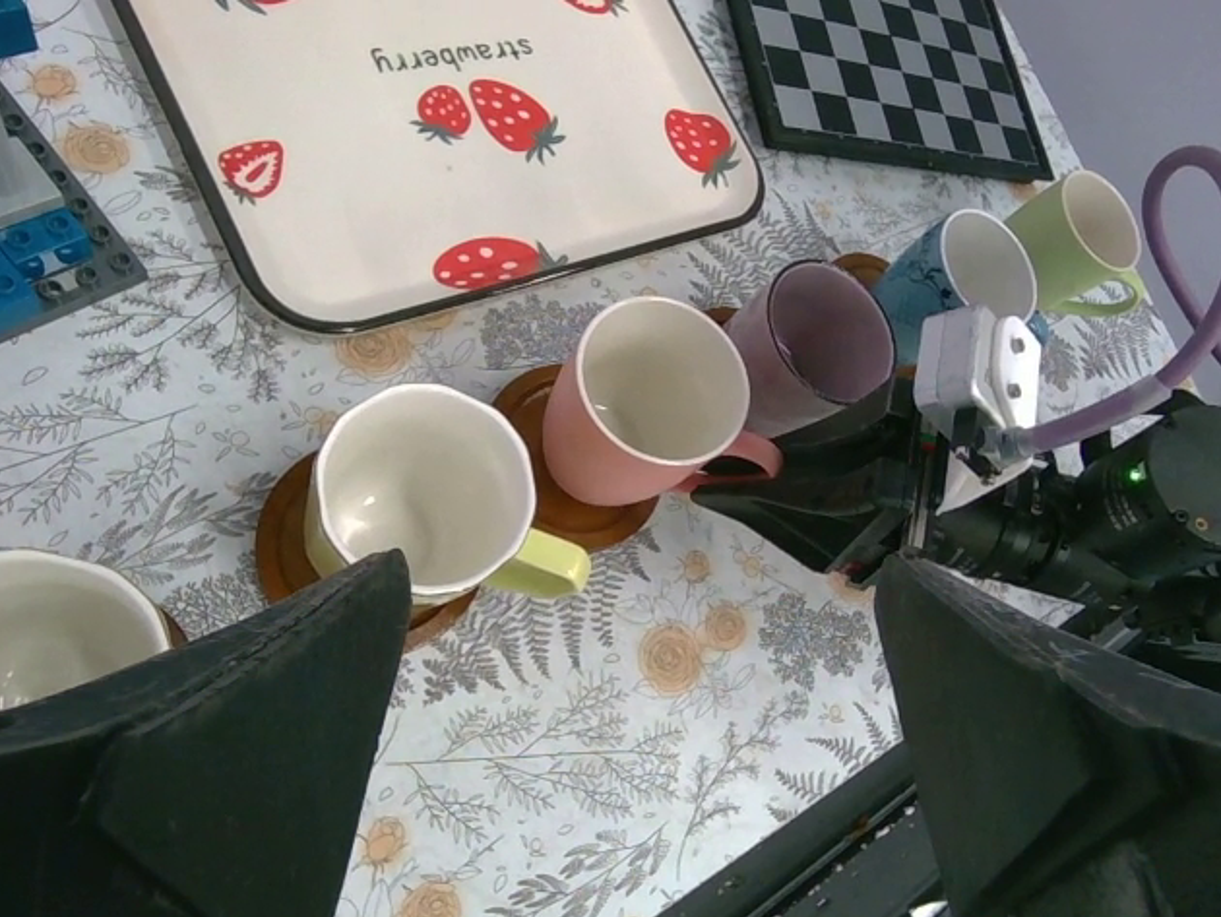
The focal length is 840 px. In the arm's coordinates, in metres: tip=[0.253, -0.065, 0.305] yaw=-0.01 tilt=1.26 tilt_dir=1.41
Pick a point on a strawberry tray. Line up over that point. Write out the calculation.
Strawberry tray: at (448, 150)
Where the gripper would land: (387, 705)
Gap right in the picture ~ -0.003 m
Gap up in the picture ~ 0.321 m
Picture right, in the arm's axes = (cos(yaw), sin(yaw)) = (cos(-0.01), sin(-0.01)) = (1.000, -0.010)
Picture up, in the arm's axes = (-sin(yaw), cos(yaw)) = (0.010, 1.000)
Move = gap right * picture right + gap up * picture up = -0.003 * (1.000, -0.010) + 0.321 * (0.010, 1.000) = (0.000, 0.321) m
New position = tip + move = (0.253, -0.065) + (0.000, 0.321) = (0.253, 0.256) m
Length of the move = sqrt(0.000**2 + 0.321**2) = 0.321 m
Lined up already (within 0.02 m)? 0.321 >= 0.02, so no
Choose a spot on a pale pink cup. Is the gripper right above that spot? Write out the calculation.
Pale pink cup: at (648, 402)
Where the gripper would land: (387, 705)
Gap right in the picture ~ 0.105 m
Gap up in the picture ~ 0.154 m
Picture right, in the arm's axes = (cos(yaw), sin(yaw)) = (cos(-0.01), sin(-0.01)) = (1.000, -0.010)
Picture up, in the arm's axes = (-sin(yaw), cos(yaw)) = (0.010, 1.000)
Move = gap right * picture right + gap up * picture up = 0.105 * (1.000, -0.010) + 0.154 * (0.010, 1.000) = (0.107, 0.153) m
New position = tip + move = (0.253, -0.065) + (0.107, 0.153) = (0.360, 0.088) m
Length of the move = sqrt(0.107**2 + 0.153**2) = 0.187 m
Lined up (within 0.02 m)? 0.187 >= 0.02, so no
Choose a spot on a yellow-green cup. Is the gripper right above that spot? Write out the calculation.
Yellow-green cup: at (425, 489)
Where the gripper would land: (387, 705)
Gap right in the picture ~ 0.001 m
Gap up in the picture ~ 0.099 m
Picture right, in the arm's axes = (cos(yaw), sin(yaw)) = (cos(-0.01), sin(-0.01)) = (1.000, -0.010)
Picture up, in the arm's axes = (-sin(yaw), cos(yaw)) = (0.010, 1.000)
Move = gap right * picture right + gap up * picture up = 0.001 * (1.000, -0.010) + 0.099 * (0.010, 1.000) = (0.002, 0.099) m
New position = tip + move = (0.253, -0.065) + (0.002, 0.099) = (0.255, 0.034) m
Length of the move = sqrt(0.002**2 + 0.099**2) = 0.099 m
Lined up (within 0.02 m)? 0.099 >= 0.02, so no
